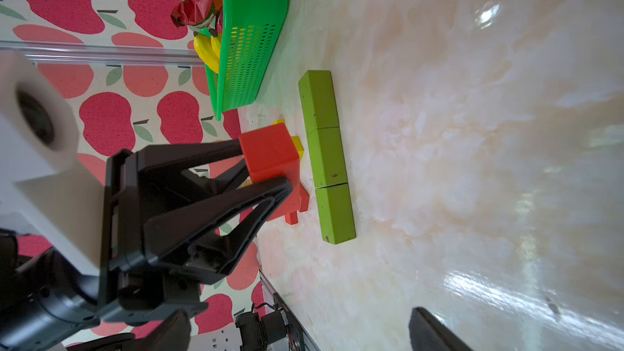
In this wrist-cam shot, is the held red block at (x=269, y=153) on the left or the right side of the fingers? Left
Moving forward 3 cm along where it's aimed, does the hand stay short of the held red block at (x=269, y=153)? Yes
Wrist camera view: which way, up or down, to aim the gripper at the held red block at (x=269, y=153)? Up
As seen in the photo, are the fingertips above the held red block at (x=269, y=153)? No
